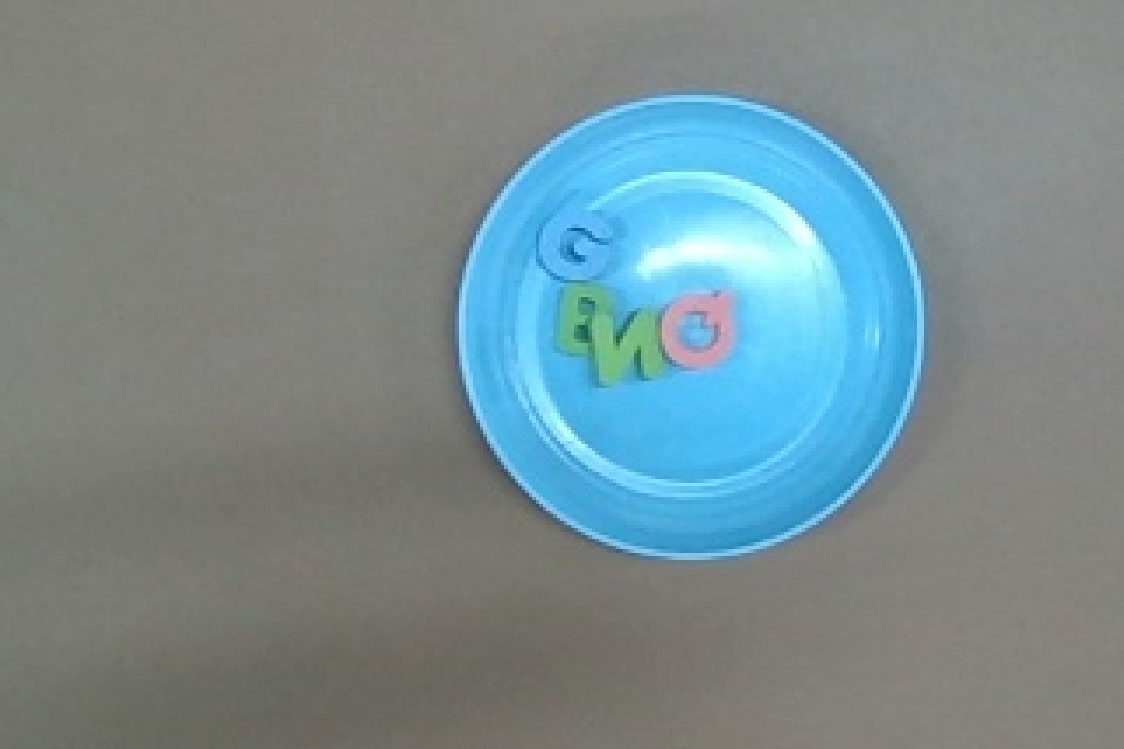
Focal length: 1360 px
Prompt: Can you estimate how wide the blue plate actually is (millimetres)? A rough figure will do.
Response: About 197 millimeters.

